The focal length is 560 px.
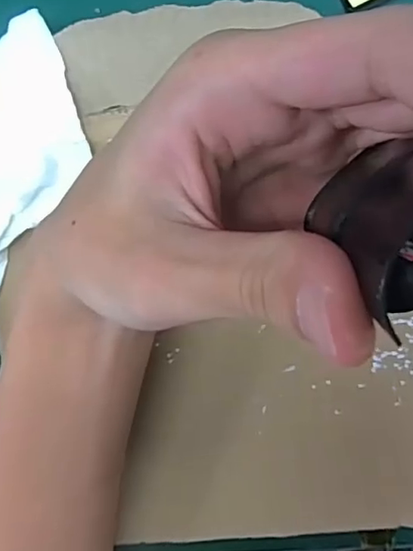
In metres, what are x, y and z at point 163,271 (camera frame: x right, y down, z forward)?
(-0.009, -0.001, 0.124)

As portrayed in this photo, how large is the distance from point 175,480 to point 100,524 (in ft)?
0.128

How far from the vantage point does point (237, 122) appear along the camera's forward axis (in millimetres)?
122

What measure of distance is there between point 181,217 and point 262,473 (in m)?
0.167

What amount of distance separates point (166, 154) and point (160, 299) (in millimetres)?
34

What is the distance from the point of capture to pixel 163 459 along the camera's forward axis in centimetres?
27.4

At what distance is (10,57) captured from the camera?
9.26 inches

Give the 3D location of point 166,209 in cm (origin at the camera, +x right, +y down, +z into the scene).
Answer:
(-1.0, -1.6, 13.4)

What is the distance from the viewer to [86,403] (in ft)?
0.674

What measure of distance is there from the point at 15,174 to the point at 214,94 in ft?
0.495

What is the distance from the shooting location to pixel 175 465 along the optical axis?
27.2 centimetres

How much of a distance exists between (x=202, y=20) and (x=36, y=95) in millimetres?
81

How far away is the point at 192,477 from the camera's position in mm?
272

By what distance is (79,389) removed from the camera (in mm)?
203

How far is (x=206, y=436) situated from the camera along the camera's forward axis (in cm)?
26.8

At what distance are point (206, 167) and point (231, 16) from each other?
12.2cm

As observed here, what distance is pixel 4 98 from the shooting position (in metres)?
0.239

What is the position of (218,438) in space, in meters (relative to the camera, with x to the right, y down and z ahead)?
(0.005, 0.070, 0.267)
